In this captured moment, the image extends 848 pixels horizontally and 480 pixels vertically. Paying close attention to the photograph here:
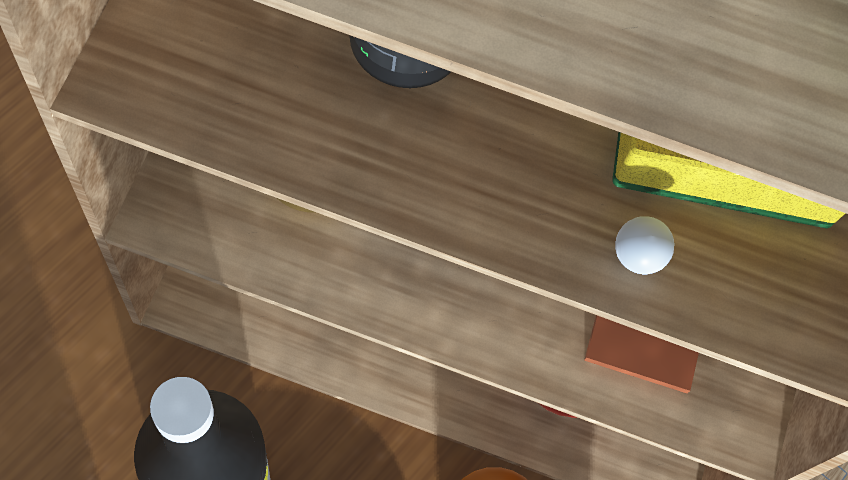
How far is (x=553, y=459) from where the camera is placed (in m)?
0.907

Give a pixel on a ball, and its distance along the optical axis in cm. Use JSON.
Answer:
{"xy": [644, 245], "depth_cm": 56.6}

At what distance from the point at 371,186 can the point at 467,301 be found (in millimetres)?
188

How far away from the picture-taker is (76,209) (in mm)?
954

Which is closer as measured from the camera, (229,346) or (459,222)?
(459,222)

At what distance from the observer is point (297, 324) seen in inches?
36.53

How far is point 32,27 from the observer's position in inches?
21.27

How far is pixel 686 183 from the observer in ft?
1.929

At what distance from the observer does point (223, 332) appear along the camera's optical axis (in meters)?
0.920

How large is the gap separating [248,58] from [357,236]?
0.615 feet

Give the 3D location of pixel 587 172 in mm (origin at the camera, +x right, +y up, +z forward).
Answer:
(82, 34, 607)

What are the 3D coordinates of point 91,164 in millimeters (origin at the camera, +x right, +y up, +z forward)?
(-188, 43, 682)

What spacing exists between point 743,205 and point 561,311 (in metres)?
0.191

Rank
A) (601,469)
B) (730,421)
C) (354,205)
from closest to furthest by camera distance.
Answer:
(354,205) → (730,421) → (601,469)

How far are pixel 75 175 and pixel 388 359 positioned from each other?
0.332 metres

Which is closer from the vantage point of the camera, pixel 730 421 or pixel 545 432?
pixel 730 421

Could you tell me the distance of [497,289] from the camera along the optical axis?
76.7 cm

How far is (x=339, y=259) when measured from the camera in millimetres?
764
